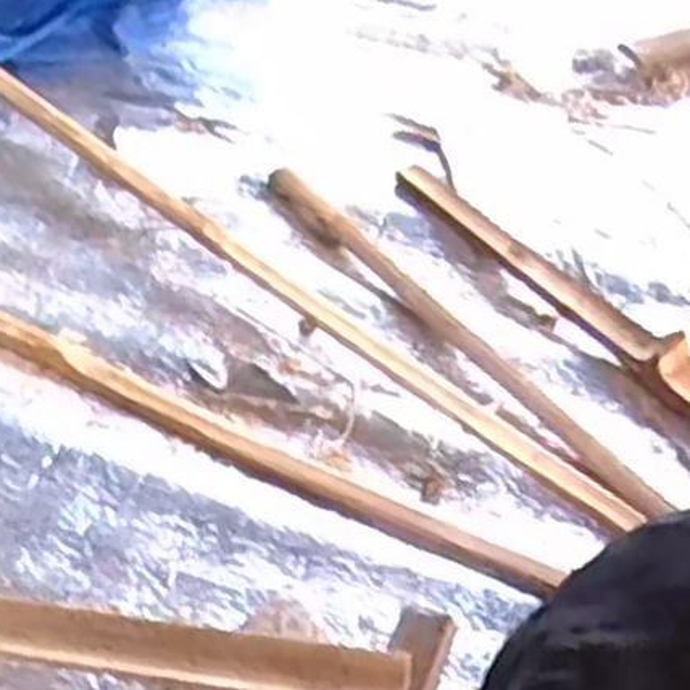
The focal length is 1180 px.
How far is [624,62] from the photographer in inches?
41.94

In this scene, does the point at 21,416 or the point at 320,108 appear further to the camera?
the point at 320,108

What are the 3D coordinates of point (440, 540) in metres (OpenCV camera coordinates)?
(0.058, 0.119, 0.713)

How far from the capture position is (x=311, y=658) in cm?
54.4

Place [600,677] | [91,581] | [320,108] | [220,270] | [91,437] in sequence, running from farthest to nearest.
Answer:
[320,108] > [220,270] > [91,437] > [91,581] > [600,677]

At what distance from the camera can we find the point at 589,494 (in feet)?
2.39

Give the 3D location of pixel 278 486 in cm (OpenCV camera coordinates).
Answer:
(-4.2, 8.9, 73.6)

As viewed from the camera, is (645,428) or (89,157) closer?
(645,428)

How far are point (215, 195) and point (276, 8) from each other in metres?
0.29

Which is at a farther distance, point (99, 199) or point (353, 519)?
point (99, 199)

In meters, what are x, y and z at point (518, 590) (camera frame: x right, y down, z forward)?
(0.101, 0.143, 0.688)

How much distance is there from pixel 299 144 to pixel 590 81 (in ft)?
0.92

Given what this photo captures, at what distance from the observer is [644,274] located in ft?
2.94

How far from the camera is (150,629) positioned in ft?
1.87

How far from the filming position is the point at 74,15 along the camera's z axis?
1048 millimetres

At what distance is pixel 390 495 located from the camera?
73.7 centimetres

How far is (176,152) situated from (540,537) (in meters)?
0.44

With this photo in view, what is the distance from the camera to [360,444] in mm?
774

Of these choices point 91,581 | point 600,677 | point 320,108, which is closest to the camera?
point 600,677

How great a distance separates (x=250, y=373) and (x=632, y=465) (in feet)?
0.86

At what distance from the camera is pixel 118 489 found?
0.74m

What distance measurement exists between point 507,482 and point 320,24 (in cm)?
54.6

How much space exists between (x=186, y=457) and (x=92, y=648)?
205 millimetres
